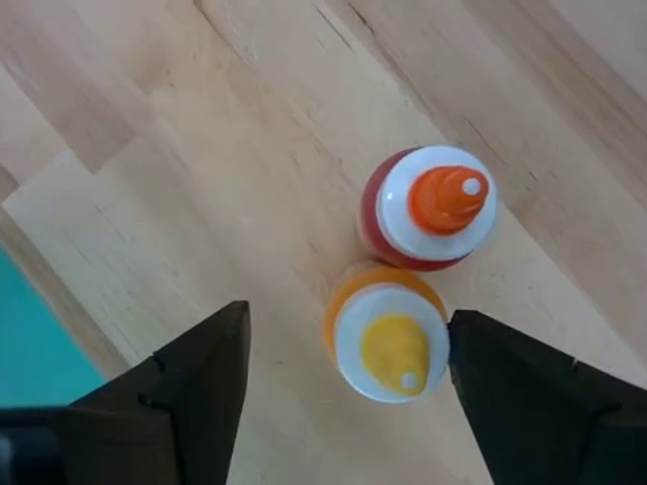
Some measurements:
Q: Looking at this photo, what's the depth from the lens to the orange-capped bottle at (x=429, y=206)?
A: 9.4 centimetres
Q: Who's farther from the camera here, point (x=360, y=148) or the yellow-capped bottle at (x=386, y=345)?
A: Point (x=360, y=148)
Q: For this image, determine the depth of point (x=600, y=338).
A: 19.1 centimetres
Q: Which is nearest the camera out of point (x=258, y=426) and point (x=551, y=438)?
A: Point (x=551, y=438)
